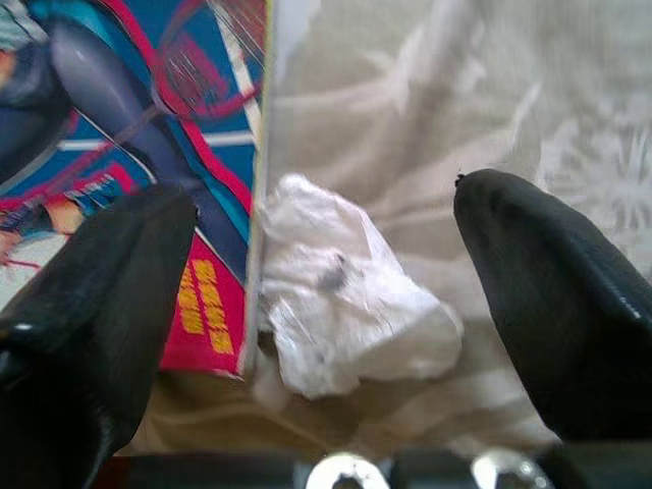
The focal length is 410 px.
which one is more distant the crumpled white wad at pixel (346, 301) or point (489, 280)
the crumpled white wad at pixel (346, 301)
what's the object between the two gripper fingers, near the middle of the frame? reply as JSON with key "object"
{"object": "crumpled white wad, looks like tissue or thin plastic"}
From the camera's point of view, how much farther is point (548, 90) than point (97, 237)? In cm, please.
roughly 7.6 cm
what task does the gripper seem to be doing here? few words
picking up the crumpled white wad
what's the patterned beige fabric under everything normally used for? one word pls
Covering
